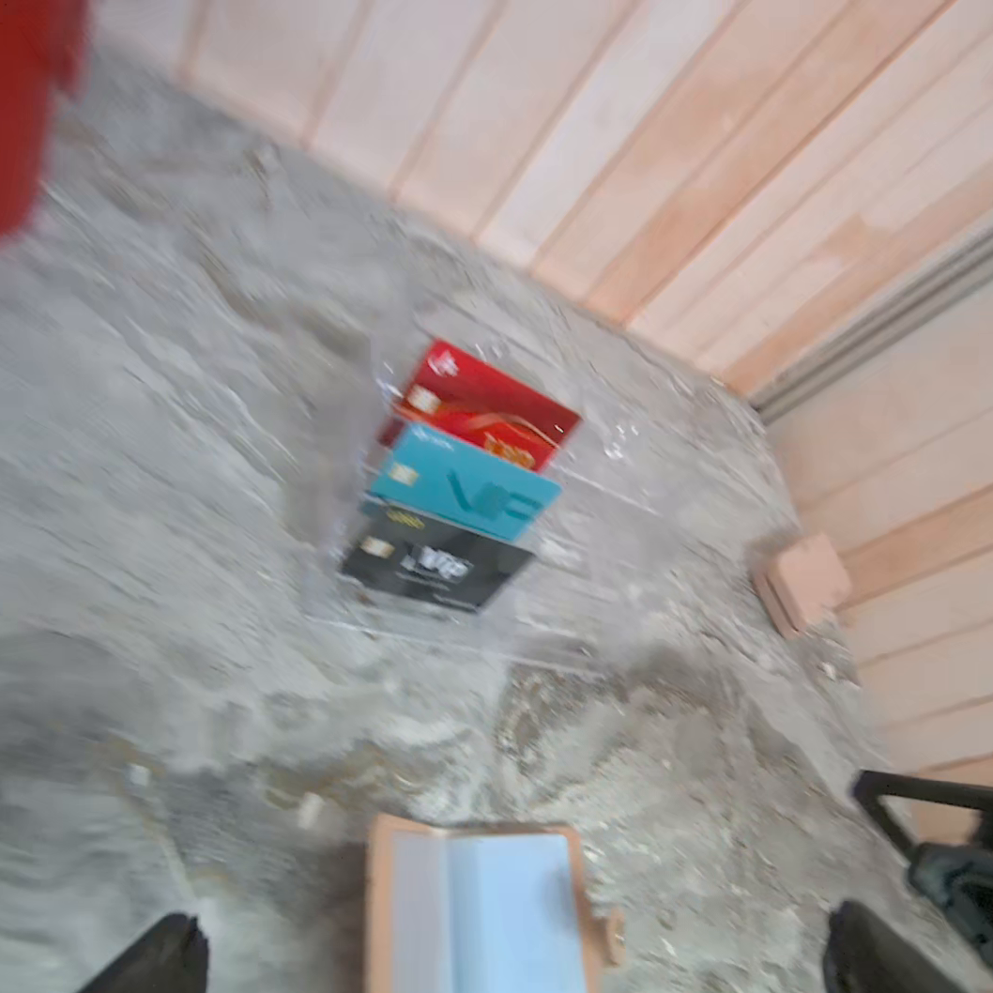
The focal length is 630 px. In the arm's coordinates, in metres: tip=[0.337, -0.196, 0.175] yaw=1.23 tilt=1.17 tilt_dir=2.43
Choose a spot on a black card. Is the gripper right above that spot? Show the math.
Black card: at (419, 557)
Going straight down, the gripper lands at: (179, 971)
Error right in the picture ≈ 0.054 m
Error up in the picture ≈ 0.154 m
Picture right, in the arm's axes = (cos(yaw), sin(yaw)) = (cos(1.23), sin(1.23)) = (0.334, 0.942)
Picture up, in the arm's axes = (-sin(yaw), cos(yaw)) = (-0.942, 0.334)
Move = error right × picture right + error up × picture up = 0.054 × (0.334, 0.942) + 0.154 × (-0.942, 0.334) = (-0.127, 0.102) m
New position = tip + move = (0.337, -0.196) + (-0.127, 0.102) = (0.210, -0.094) m
Length of the move = √((-0.127)² + 0.102²) = 0.163 m
Lined up (within 0.02 m)? 0.163 ≥ 0.02, so no
